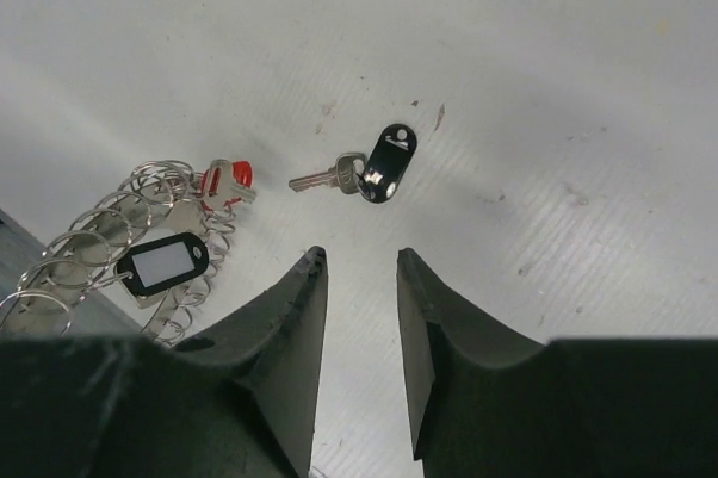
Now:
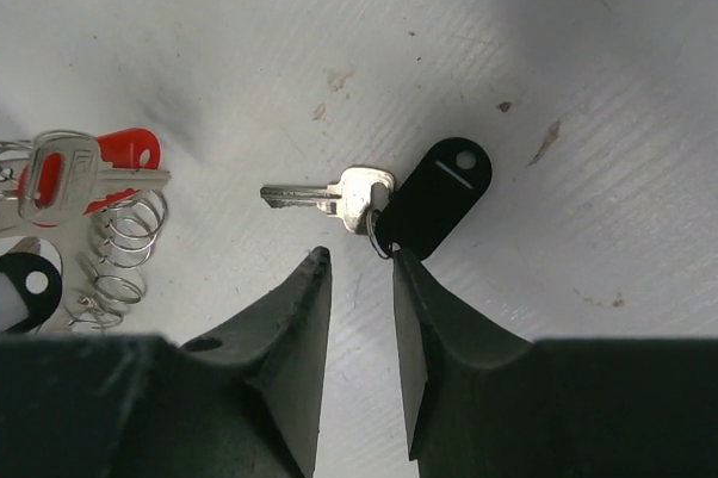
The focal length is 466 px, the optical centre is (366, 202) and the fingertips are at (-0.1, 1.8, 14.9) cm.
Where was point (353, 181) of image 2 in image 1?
[342, 163]
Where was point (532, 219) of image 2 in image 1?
[443, 160]
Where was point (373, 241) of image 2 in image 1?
[361, 192]
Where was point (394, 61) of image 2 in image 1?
[355, 93]
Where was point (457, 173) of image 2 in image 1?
[398, 143]
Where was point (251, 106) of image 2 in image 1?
[280, 134]
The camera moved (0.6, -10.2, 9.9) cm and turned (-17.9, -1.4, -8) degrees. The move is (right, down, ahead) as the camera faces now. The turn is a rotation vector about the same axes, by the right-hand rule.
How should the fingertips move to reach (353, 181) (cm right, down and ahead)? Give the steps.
In image 1: (342, 163)
Lens distortion: small
With the camera's turn undone = (342, 163) rotated by (17.9, 1.4, 8) degrees = (369, 5)
Shift in y = 5 − 181 = -176 px
Pixels from centre = 5 − 202 = -197 px
Depth = (focal length × move down − pixels from centre × move ahead) / shift = (466 × (-10.2) − (-197) × 9.9) / (-176) = (-4753.2 − (-1950.3)) / (-176) = -2802.9 / (-176) = 15.9 cm
Right of the camera = (x − centre x) × depth / focal length = (353 − 366) × 15.9 / 466 = -0.4 cm
Down from the camera = (y − centre y) × depth / focal length = (181 − 202) × 15.9 / 466 = -0.7 cm
From the fingertips = (right, down, depth) − fingertips = (-0.4, -0.7, 15.9) − (-0.1, 1.8, 14.9) = (-0.3, -2.5, 1.0) cm
Between the fingers? no
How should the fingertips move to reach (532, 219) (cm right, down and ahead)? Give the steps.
In image 1: (443, 160)
Lens distortion: small
With the camera's turn undone = (443, 160) rotated by (17.9, 1.4, 8) degrees = (478, 17)
Shift in y = 17 − 219 = -202 px
Pixels from centre = 17 − 202 = -185 px
Depth = (focal length × move down − pixels from centre × move ahead) / shift = (466 × (-10.2) − (-185) × 9.9) / (-202) = (-4753.2 − (-1831.5)) / (-202) = -2921.7 / (-202) = 14.5 cm
Right of the camera = (x − centre x) × depth / focal length = (532 − 366) × 14.5 / 466 = 5.2 cm
Down from the camera = (y − centre y) × depth / focal length = (219 − 202) × 14.5 / 466 = 0.5 cm
From the fingertips = (right, down, depth) − fingertips = (5.2, 0.5, 14.5) − (-0.1, 1.8, 14.9) = (5.3, -1.3, -0.4) cm
Between the fingers? no
